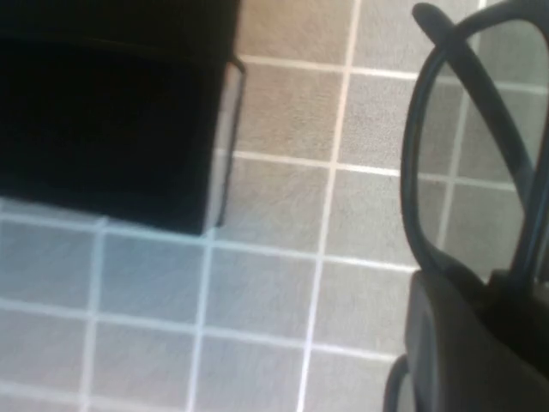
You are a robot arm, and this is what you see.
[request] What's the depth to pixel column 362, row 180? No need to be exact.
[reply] Close to 0.22 metres.
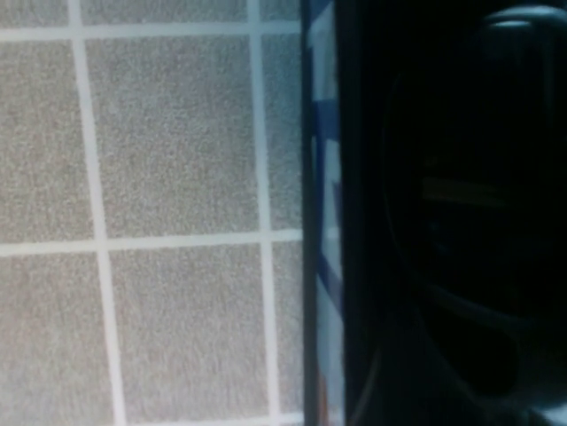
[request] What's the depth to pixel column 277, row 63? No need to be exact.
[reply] Close to 0.12 metres.
